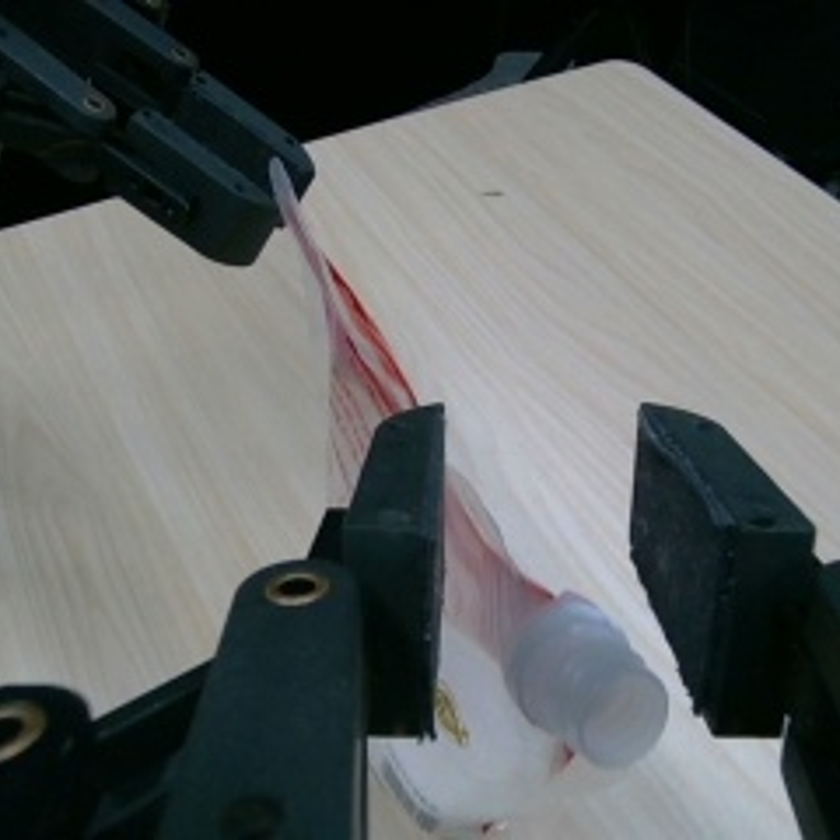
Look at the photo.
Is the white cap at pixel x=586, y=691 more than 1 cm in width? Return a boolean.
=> true
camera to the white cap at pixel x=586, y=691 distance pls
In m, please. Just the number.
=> 0.107
